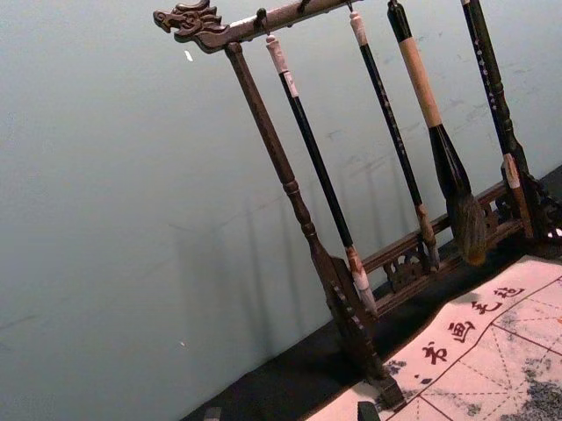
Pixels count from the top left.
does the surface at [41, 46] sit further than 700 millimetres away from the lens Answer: no
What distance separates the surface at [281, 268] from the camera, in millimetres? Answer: roughly 407 millimetres
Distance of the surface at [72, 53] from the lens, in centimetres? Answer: roughly 31.5 centimetres
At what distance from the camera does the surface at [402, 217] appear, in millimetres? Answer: roughly 453 millimetres
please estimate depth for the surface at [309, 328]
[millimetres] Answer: roughly 413 millimetres
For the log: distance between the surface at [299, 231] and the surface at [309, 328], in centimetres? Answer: roughly 11.7 centimetres
